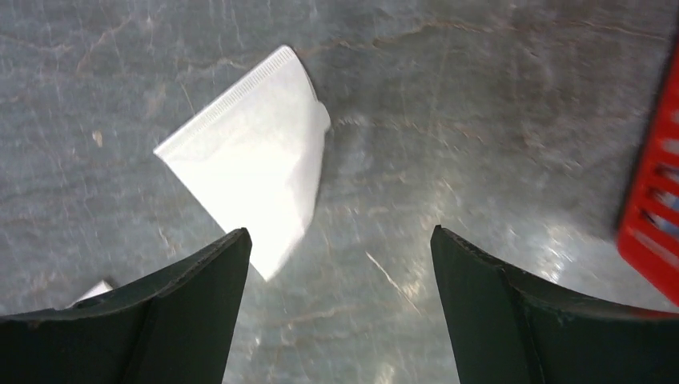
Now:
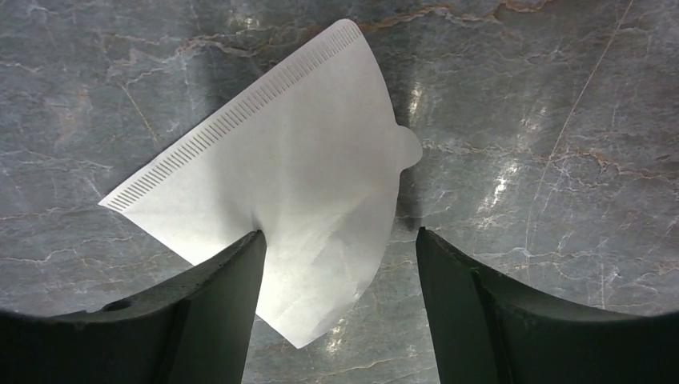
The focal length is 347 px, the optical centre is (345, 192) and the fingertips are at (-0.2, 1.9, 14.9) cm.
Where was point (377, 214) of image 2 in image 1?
[311, 165]
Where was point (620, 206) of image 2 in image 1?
[493, 169]
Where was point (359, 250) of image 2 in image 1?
[301, 193]
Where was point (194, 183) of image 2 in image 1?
[205, 141]
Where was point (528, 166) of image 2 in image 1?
[416, 137]
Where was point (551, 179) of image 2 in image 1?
[435, 147]
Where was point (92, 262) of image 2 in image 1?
[147, 198]
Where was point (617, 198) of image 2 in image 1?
[488, 163]
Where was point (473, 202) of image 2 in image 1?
[385, 162]
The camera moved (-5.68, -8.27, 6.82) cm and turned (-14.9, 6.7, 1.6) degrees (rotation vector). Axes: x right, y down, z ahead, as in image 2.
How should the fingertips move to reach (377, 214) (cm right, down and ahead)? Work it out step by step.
In image 1: (311, 165)
Lens distortion: small
Without the rotation = (311, 165) rotated by (14.9, -6.7, -1.6) degrees = (264, 70)
Disparity in y = 70 - 214 = -144 px
Pixels from centre = 70 - 192 = -122 px
Depth = (focal length · move down - pixels from centre · move ahead) / disparity = (347 · (-8.27) - (-122) · 6.82) / (-144) = (-2869.69 - (-832.04)) / (-144) = -2037.65 / (-144) = 14.2 cm
Right of the camera = (x - centre x) · depth / focal length = (377 - 345) · 14.2 / 347 = 1.3 cm
Down from the camera = (y - centre y) · depth / focal length = (214 - 192) · 14.2 / 347 = 0.9 cm
From the fingertips = (right, down, depth) - fingertips = (1.3, 0.9, 14.2) - (-0.2, 1.9, 14.9) = (1.5, -1.0, -0.7) cm
Between the fingers? maybe
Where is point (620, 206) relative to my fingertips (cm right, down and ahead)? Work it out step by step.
In image 1: (493, 169)
Lens distortion: small
Without the rotation = (493, 169) rotated by (14.9, -6.7, -1.6) degrees = (451, 74)
Disparity in x = 451 - 620 = -169 px
Pixels from centre = 451 - 345 = 106 px
Depth = (focal length · move right - pixels from centre · move ahead) / disparity = (347 · (-5.68) - 106 · 6.82) / (-169) = (-1970.96 - 722.92) / (-169) = -2693.88 / (-169) = 15.9 cm
Right of the camera ≈ 12.8 cm
Down from the camera ≈ 0.6 cm
From the fingertips = (right, down, depth) - fingertips = (12.8, 0.6, 15.9) - (-0.2, 1.9, 14.9) = (13.0, -1.3, 1.0) cm
Between the fingers? no
